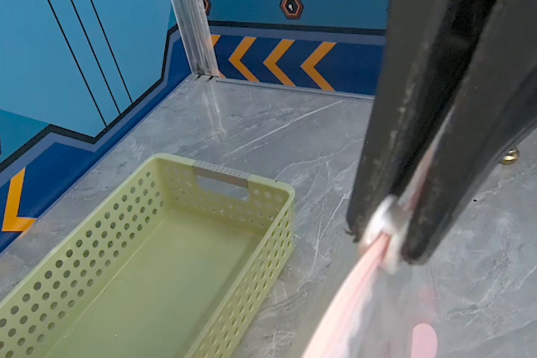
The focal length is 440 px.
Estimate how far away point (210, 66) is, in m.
0.937
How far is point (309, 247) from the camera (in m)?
0.543
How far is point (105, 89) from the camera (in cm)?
75.2
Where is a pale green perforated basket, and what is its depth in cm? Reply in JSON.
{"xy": [113, 336], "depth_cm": 48.3}
